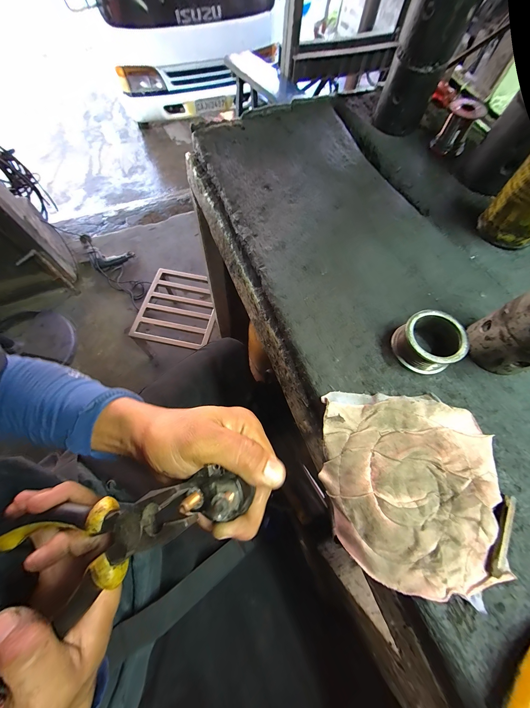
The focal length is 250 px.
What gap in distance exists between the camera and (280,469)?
18.1 cm

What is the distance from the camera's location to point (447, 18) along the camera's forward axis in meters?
0.32

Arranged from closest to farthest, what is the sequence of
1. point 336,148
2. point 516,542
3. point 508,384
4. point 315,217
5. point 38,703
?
point 38,703 → point 516,542 → point 508,384 → point 315,217 → point 336,148

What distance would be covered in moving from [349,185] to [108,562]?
0.53 m

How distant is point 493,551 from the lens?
0.21 meters

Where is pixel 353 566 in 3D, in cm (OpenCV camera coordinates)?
(15.5, 37.3, 43.5)

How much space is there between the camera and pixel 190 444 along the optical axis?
171mm

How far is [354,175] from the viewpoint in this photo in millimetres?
406

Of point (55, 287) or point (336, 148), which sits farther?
point (55, 287)

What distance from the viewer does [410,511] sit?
0.681ft

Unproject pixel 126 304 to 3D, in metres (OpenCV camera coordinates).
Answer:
(-0.735, -0.261, 1.309)

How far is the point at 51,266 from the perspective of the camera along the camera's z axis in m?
1.14

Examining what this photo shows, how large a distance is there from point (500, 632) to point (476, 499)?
0.09 m

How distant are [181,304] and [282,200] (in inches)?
30.05

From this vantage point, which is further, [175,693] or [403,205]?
[403,205]

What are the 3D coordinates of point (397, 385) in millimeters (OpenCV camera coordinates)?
(145, 35, 270)

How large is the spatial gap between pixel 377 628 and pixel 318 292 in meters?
0.42

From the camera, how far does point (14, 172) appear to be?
4.650 ft

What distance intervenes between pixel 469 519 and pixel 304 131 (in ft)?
1.98

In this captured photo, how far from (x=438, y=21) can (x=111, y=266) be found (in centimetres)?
147.7

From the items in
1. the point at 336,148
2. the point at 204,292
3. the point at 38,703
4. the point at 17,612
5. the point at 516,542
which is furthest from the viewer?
the point at 204,292

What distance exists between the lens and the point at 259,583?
0.39 metres

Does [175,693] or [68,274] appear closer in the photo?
[175,693]
